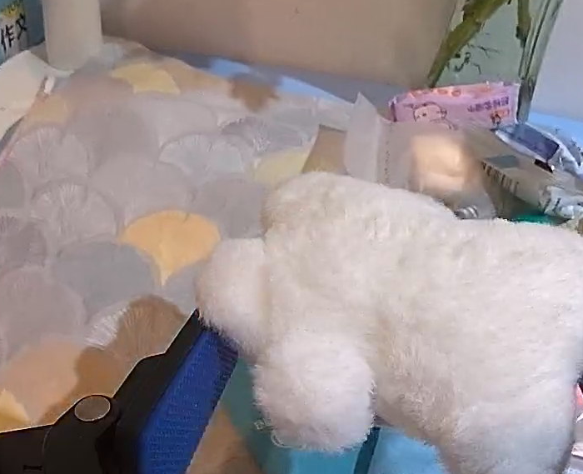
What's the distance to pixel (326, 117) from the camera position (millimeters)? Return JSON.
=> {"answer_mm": 384}
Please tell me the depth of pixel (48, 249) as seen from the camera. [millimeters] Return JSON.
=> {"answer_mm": 266}
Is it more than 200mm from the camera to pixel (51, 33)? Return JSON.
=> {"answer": true}
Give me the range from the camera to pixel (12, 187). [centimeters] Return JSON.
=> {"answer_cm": 28.1}
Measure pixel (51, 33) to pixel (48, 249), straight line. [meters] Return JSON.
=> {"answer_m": 0.195}
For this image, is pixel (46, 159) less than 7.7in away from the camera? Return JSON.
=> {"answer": false}
